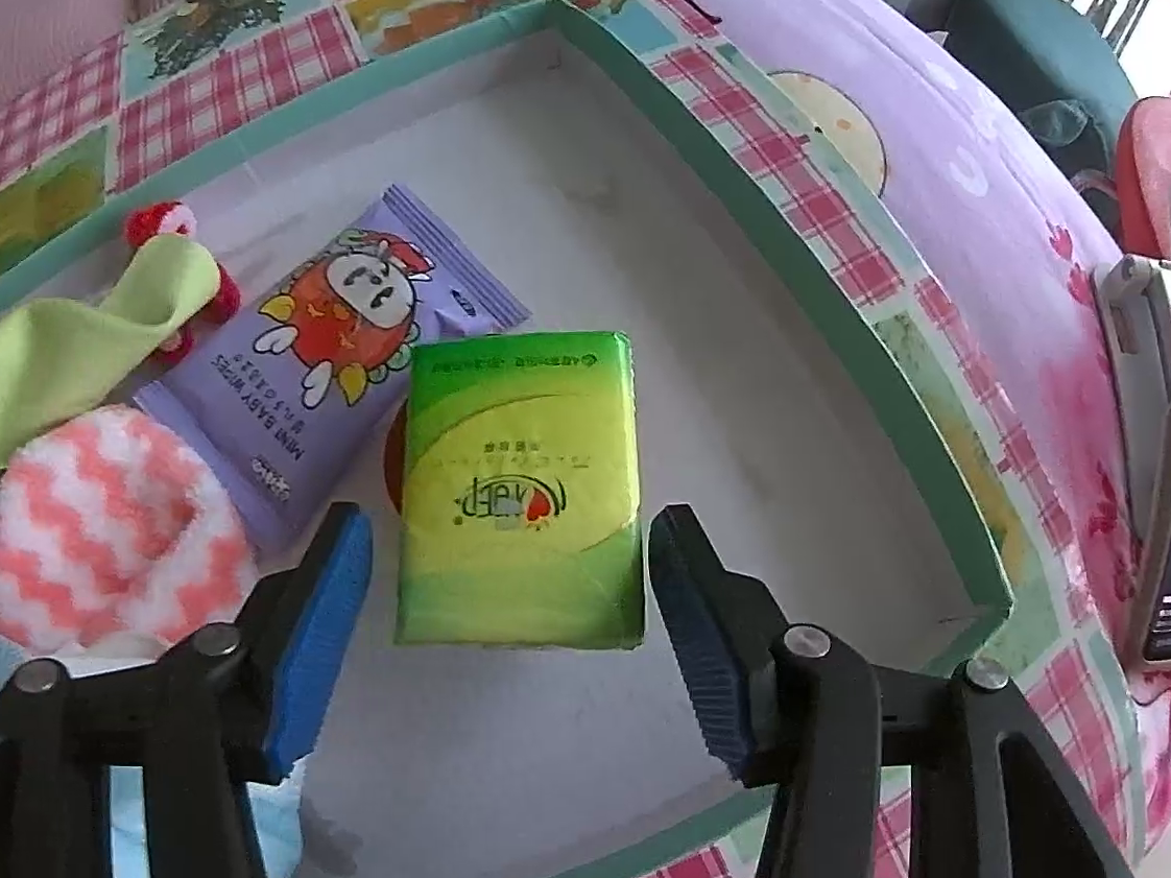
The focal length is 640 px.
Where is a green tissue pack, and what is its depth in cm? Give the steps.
Position in the image: (519, 508)
Edge pixels: (403, 490), (638, 490)
Size in the image = 638 - 403 = 235 px
Real size: about 4.4 cm
Depth = focal length * real size / size in the image = 640 * 4.4 / 235 = 12.0 cm
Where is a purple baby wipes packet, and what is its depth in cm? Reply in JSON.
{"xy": [297, 377], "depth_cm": 16.0}
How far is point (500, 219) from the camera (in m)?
0.193
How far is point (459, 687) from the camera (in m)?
0.137
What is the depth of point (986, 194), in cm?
17.9
